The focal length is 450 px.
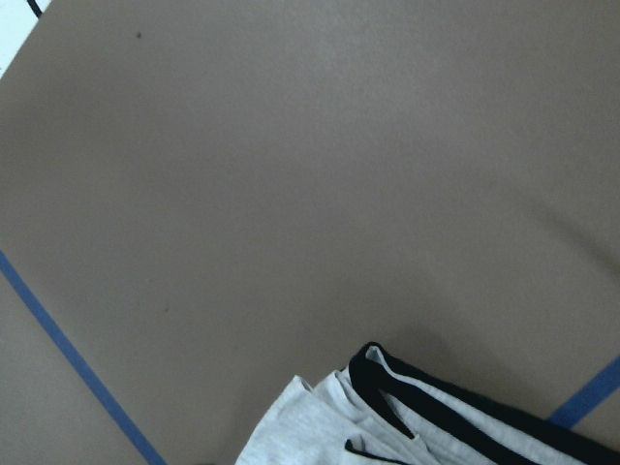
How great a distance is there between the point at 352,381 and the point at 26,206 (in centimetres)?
25.5

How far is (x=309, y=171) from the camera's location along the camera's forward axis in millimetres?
250

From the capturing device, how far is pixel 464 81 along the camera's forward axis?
8.90 inches

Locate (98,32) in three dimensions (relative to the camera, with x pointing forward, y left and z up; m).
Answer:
(0.298, 0.142, 0.133)

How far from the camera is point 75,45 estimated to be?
304 millimetres

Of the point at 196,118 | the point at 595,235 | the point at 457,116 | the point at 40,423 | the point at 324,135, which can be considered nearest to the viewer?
the point at 595,235

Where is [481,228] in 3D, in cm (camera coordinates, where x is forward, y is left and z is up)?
(22.1, -8.4, 0.1)

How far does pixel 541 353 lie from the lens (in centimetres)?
21.1

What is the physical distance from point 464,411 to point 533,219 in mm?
98

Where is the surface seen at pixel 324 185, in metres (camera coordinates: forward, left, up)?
(0.247, -0.007, 0.025)

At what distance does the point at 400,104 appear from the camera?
235 mm

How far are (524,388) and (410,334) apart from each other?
58mm

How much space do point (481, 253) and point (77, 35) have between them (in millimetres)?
294

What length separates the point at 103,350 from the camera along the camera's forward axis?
290 mm

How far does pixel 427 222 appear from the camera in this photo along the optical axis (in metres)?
0.229

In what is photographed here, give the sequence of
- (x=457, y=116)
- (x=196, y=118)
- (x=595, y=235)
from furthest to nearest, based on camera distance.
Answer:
(x=196, y=118) > (x=457, y=116) > (x=595, y=235)

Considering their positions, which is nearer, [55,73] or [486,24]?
[486,24]

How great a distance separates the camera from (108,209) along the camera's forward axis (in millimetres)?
292

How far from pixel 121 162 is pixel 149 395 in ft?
0.489

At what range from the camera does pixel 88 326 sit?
11.59 inches

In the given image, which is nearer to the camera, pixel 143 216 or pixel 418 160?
pixel 418 160

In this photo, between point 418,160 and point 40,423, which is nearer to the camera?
point 418,160

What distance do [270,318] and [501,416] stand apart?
0.127 m
